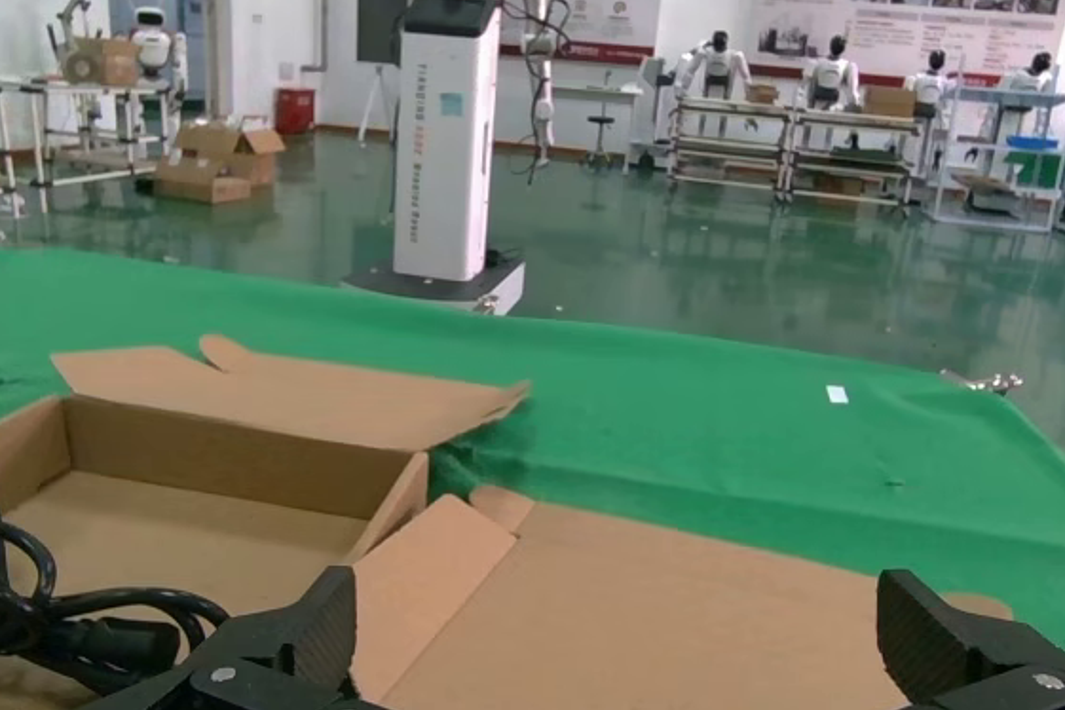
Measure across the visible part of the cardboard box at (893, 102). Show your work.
True size ≈ 34.9 cm
Edge pixels: (864, 100), (913, 104)
Size in the image = √((913 - 864)² + (104 - 100)²) = 49 px
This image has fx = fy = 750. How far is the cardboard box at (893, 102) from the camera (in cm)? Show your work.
Depth = focal length × true size / size in the image = 750 × 34.9 / 49 = 534.2 cm
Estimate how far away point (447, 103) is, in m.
2.50
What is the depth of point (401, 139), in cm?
255.6
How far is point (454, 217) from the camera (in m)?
2.61
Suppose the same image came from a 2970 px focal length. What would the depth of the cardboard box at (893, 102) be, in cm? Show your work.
Depth = focal length × true size / size in the image = 2970 × 34.9 / 49 = 2115.4 cm
